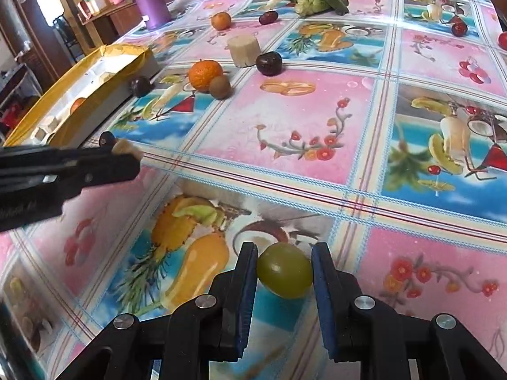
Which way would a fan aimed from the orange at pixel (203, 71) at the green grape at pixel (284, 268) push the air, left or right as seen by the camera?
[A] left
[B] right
[B]
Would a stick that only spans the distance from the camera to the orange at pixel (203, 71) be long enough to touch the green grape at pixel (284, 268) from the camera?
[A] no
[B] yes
[B]
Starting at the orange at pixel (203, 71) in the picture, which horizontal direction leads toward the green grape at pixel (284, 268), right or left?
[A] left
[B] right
[B]
